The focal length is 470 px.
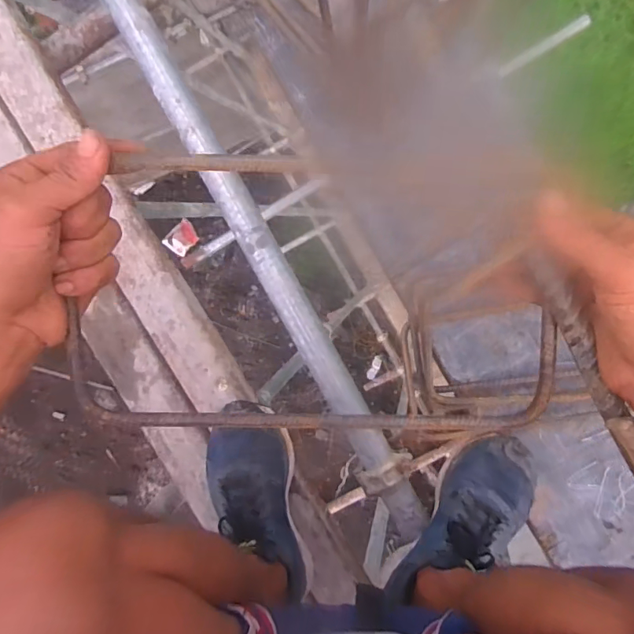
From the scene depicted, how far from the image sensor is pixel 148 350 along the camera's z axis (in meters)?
0.69

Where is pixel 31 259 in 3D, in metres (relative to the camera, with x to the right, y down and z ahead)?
(-0.151, -0.031, 0.250)

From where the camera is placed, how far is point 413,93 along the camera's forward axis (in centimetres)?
66.2

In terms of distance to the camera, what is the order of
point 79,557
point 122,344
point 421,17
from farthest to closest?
point 122,344, point 421,17, point 79,557

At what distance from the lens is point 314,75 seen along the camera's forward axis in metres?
0.63

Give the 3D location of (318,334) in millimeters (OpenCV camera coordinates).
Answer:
(3, 25, 660)

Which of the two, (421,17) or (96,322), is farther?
(96,322)

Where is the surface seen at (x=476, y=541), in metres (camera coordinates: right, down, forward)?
(0.195, 0.275, 0.579)

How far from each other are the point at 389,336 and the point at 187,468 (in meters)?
0.35

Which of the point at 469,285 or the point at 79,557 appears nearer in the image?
the point at 79,557

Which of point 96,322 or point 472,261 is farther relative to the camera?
point 96,322

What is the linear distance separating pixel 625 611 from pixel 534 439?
402 millimetres

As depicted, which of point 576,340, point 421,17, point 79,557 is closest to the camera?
point 79,557

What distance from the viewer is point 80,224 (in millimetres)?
273

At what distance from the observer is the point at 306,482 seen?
70.6 centimetres

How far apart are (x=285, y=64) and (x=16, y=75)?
15.06 inches

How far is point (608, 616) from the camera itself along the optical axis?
0.28 m

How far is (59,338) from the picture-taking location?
0.29 m

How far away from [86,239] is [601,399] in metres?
0.34

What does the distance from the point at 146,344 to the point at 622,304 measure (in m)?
0.60

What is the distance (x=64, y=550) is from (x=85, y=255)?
163 mm

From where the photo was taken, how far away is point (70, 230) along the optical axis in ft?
0.89

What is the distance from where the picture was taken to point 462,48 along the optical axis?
633 millimetres
